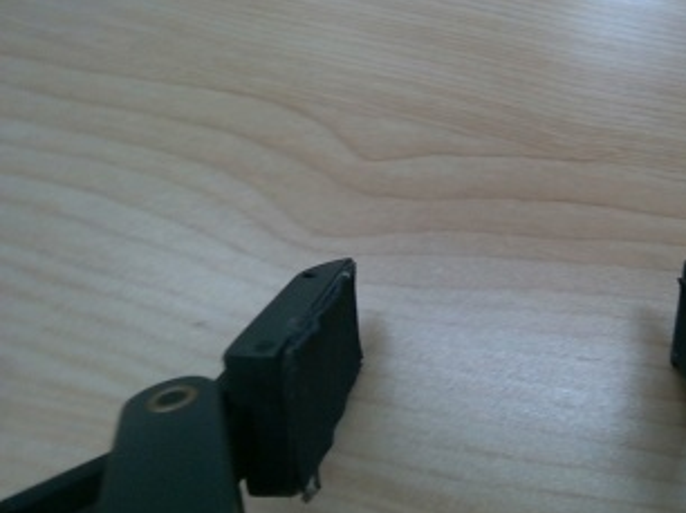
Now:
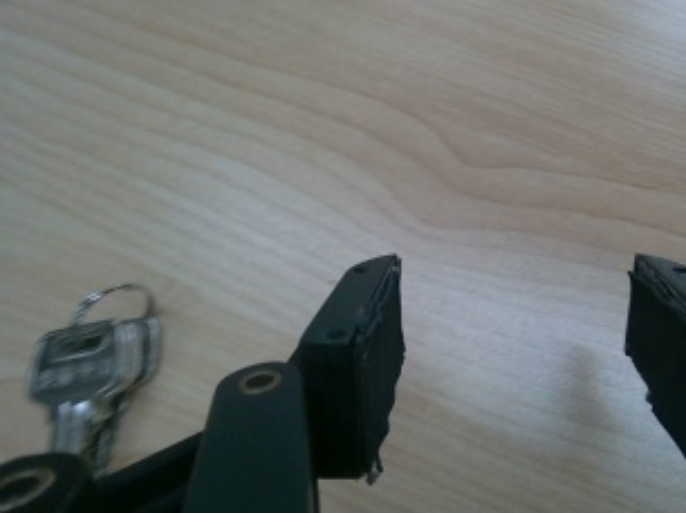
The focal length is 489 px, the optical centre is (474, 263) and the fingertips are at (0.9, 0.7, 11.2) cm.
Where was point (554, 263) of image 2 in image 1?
[483, 263]
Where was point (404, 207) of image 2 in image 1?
[290, 218]
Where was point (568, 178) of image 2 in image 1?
[489, 160]
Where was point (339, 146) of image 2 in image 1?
[204, 156]
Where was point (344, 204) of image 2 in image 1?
[212, 224]
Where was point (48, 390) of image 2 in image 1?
out of view
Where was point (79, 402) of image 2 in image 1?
out of view
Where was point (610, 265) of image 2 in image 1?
[553, 257]
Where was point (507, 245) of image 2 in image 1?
[422, 248]
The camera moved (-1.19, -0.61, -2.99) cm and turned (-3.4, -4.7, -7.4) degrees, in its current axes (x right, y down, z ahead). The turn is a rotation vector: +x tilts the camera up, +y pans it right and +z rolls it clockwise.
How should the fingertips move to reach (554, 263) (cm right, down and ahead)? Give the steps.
Same point in image 1: (483, 263)
Lens distortion: small
Corrected for the turn = (483, 263) rotated by (3.4, 4.7, 7.4) degrees = (525, 238)
Parallax in x = 525 − 554 = -29 px
Pixels from centre = 525 − 474 = 51 px
Depth = (focal length × move right − pixels from centre × move ahead) ÷ parallax = (489 × (-1.19) − 51 × (-2.99)) ÷ (-29) = (-581.91 − (-152.49)) ÷ (-29) = -429.42 ÷ (-29) = 14.8 cm
Right of the camera = (x − centre x) × depth ÷ focal length = (554 − 474) × 14.8 ÷ 489 = 2.4 cm
Down from the camera = (y − centre y) × depth ÷ focal length = (263 − 263) × 14.8 ÷ 489 = 0.0 cm
Offset = (right, down, depth) − fingertips = (2.4, 0.0, 14.8) − (0.9, 0.7, 11.2) = (1.5, -0.7, 3.6) cm
Would closing now pinch that exact spot? no
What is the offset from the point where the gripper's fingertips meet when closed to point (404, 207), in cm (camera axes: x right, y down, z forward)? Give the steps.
Same point in image 1: (290, 218)
Lens distortion: small
Corrected for the turn = (290, 218) rotated by (3.4, 4.7, 7.4) degrees = (342, 170)
Parallax in x = 342 − 404 = -62 px
Pixels from centre = 342 − 474 = -132 px
Depth = (focal length × move right − pixels from centre × move ahead) ÷ parallax = (489 × (-1.19) − (-132) × (-2.99)) ÷ (-62) = (-581.91 − 394.68) ÷ (-62) = -976.59 ÷ (-62) = 15.8 cm
Right of the camera = (x − centre x) × depth ÷ focal length = (404 − 474) × 15.8 ÷ 489 = -2.3 cm
Down from the camera = (y − centre y) × depth ÷ focal length = (207 − 263) × 15.8 ÷ 489 = -1.8 cm
Offset = (right, down, depth) − fingertips = (-2.3, -1.8, 15.8) − (0.9, 0.7, 11.2) = (-3.2, -2.5, 4.6) cm
Would closing now pinch that exact spot? no
